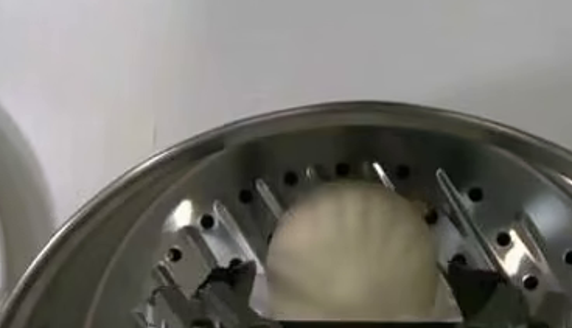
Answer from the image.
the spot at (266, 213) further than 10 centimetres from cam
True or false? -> True.
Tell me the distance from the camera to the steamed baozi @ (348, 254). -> Somewhere near 23 centimetres.
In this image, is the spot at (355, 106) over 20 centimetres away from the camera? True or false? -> False.
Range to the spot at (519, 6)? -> Around 35 centimetres.
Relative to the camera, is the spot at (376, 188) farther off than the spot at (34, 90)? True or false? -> False.
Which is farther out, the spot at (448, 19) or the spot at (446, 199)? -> It's the spot at (448, 19).
